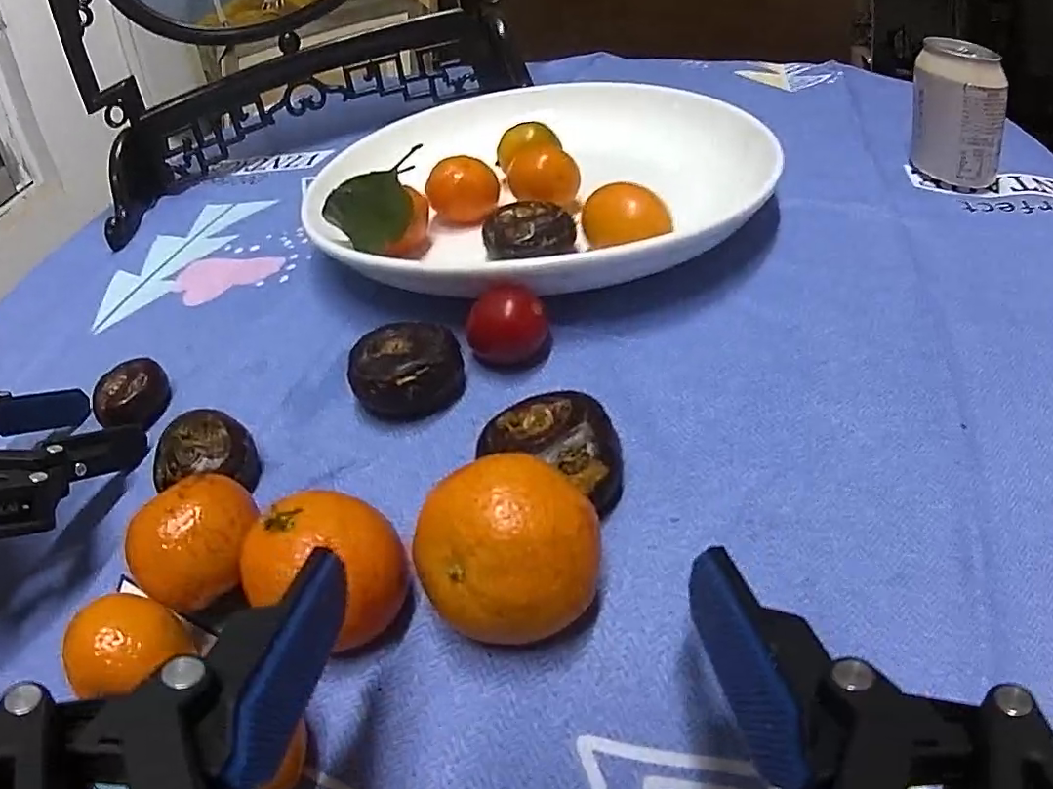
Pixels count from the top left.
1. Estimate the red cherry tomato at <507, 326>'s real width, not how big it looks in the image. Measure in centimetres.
Approx. 3.0 cm.
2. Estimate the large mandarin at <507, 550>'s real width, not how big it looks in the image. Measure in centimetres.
Approx. 4.4 cm.
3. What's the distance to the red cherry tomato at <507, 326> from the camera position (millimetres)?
Approx. 210 mm.
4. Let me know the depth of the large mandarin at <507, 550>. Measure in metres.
Approx. 0.127 m.
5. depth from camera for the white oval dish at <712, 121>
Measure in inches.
Approx. 12.7 in.
